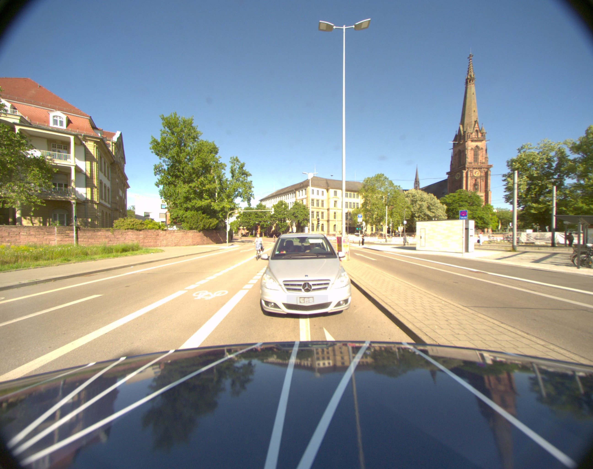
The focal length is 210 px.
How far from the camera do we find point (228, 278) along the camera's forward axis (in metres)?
8.36

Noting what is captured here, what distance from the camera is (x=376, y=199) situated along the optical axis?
62.4 meters

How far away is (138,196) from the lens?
73903mm

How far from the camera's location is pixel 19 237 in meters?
17.9

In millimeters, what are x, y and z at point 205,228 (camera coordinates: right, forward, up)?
(-14239, 32272, 1284)

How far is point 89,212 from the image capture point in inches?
1162

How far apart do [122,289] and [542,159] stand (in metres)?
65.6

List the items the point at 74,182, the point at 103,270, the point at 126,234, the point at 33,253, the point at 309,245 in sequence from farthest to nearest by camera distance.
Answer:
the point at 74,182, the point at 126,234, the point at 33,253, the point at 103,270, the point at 309,245

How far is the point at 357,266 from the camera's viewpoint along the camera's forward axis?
9802 millimetres

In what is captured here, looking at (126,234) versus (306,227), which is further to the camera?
(306,227)

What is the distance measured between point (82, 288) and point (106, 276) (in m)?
2.25

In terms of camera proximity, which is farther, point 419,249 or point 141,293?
point 419,249

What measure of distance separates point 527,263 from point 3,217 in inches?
2137

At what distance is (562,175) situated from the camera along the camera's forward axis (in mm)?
40635

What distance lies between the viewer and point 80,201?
28.0 meters

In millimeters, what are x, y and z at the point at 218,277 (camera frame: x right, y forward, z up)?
(-3290, 8613, -1687)

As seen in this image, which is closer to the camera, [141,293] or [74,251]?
[141,293]

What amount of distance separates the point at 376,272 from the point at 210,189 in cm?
2993

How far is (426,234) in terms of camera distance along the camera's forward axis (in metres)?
19.3

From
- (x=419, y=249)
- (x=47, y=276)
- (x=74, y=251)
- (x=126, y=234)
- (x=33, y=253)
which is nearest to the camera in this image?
(x=47, y=276)

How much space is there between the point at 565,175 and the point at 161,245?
7197 cm

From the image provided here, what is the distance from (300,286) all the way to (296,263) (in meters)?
0.90

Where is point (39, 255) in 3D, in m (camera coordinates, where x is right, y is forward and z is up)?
(-14.11, 11.35, -1.01)
